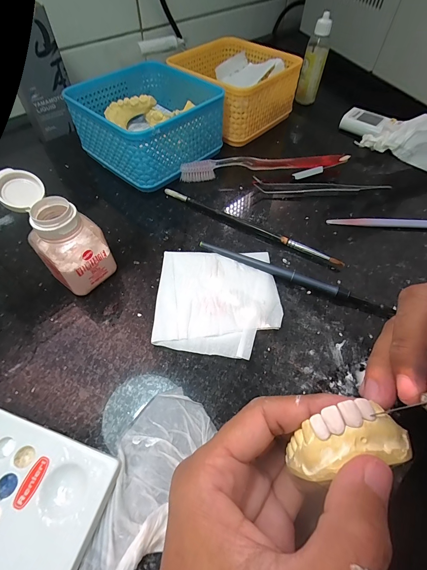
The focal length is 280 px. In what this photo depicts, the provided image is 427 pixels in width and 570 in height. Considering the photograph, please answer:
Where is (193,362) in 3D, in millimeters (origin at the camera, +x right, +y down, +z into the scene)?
(-14, 54, 198)

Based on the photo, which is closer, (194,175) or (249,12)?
(194,175)

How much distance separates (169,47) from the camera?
41.9 cm

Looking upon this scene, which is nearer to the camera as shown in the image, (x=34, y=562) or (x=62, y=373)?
(x=34, y=562)

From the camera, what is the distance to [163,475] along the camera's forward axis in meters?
0.160

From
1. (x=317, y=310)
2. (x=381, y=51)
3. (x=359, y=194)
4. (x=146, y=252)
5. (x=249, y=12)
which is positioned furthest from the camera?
(x=249, y=12)

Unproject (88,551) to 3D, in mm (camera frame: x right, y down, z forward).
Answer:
(-62, 132, 140)

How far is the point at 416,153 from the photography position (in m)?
0.341

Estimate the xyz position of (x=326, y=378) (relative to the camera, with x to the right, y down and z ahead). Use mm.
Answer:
(77, 63, 192)

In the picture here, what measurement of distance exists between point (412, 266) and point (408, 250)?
0.067 ft

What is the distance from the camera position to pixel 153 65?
0.338 meters

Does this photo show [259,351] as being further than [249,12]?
No

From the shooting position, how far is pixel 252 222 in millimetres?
278

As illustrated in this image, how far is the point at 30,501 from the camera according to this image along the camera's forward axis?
14.4 cm

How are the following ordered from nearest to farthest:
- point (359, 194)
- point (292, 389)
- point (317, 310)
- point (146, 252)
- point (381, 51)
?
point (292, 389)
point (317, 310)
point (146, 252)
point (359, 194)
point (381, 51)

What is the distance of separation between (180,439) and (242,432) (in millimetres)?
62

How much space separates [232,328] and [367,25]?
57.4cm

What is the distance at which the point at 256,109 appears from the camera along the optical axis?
329mm

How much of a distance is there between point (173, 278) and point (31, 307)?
112 millimetres

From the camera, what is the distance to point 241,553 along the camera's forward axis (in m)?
0.097

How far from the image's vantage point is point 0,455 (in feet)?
0.509

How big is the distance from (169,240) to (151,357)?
0.112 m

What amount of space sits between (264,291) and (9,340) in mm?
193
